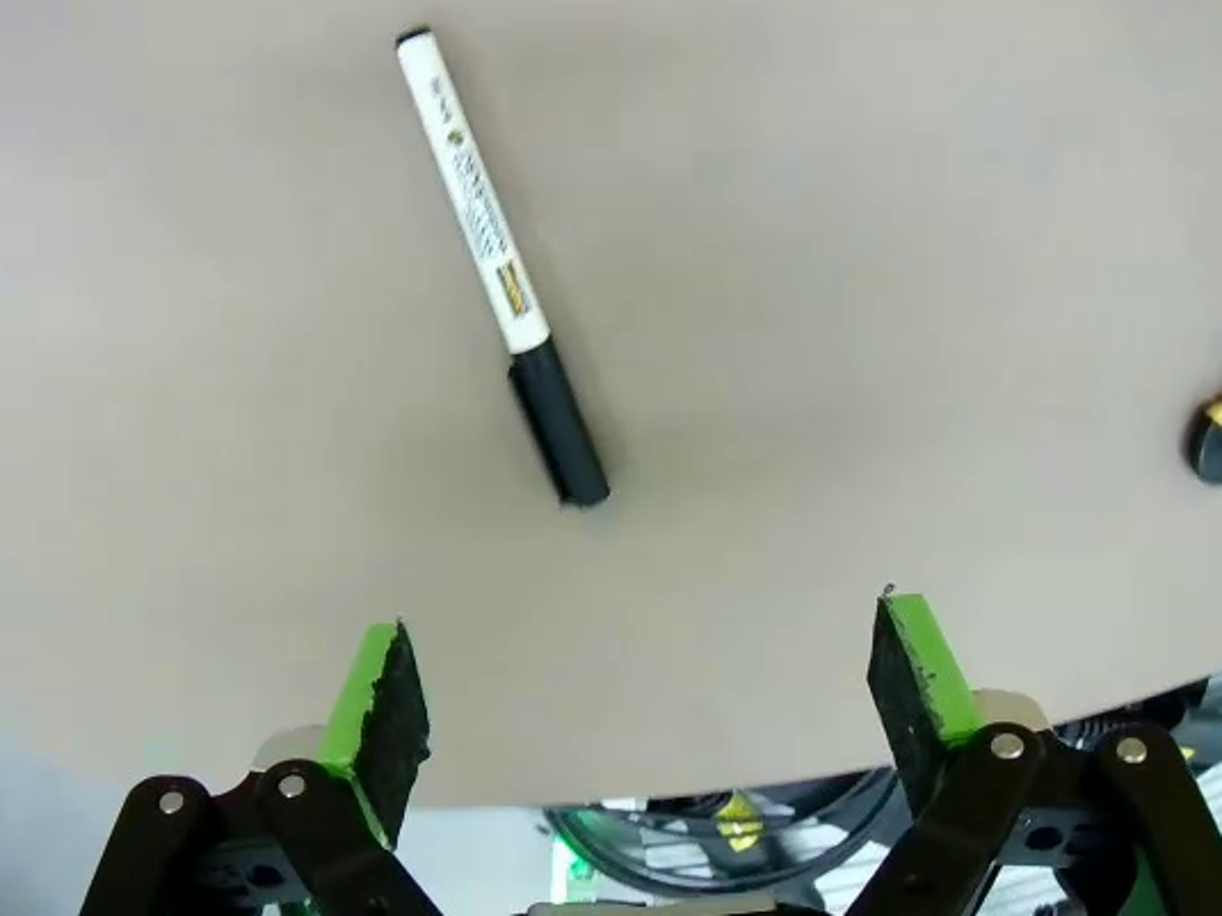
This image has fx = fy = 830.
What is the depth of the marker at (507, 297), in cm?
23.0
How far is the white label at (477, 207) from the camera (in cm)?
22.3
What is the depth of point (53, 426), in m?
0.240
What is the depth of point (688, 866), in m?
0.473
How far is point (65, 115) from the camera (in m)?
0.205
